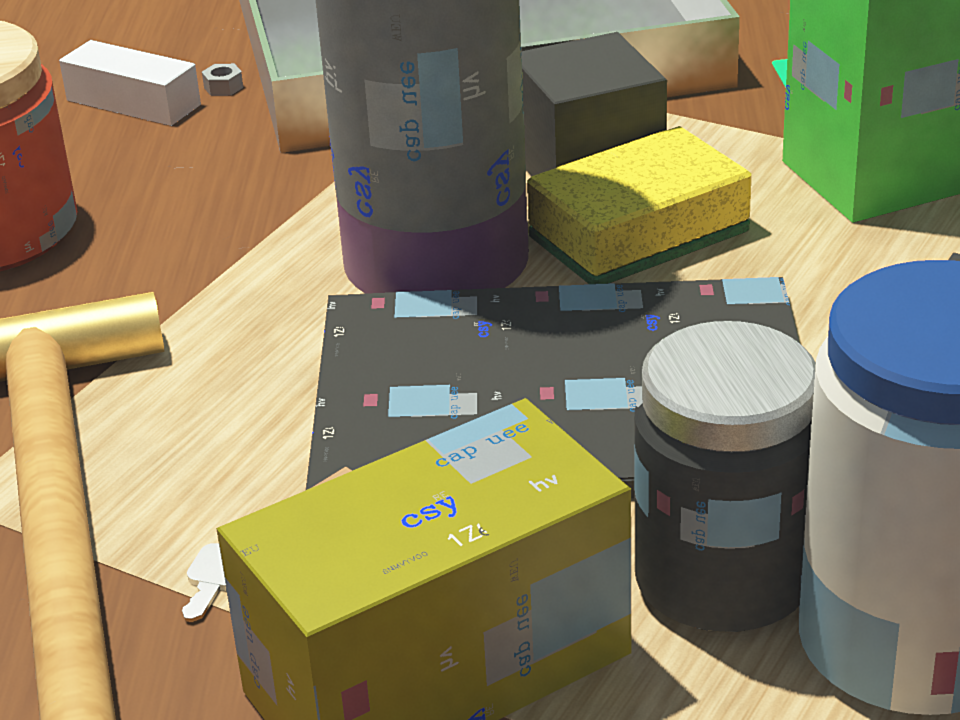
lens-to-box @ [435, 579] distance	60 cm.
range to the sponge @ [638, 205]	87 cm.
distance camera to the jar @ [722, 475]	63 cm.
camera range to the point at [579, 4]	112 cm.
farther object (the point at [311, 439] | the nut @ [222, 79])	The nut @ [222, 79].
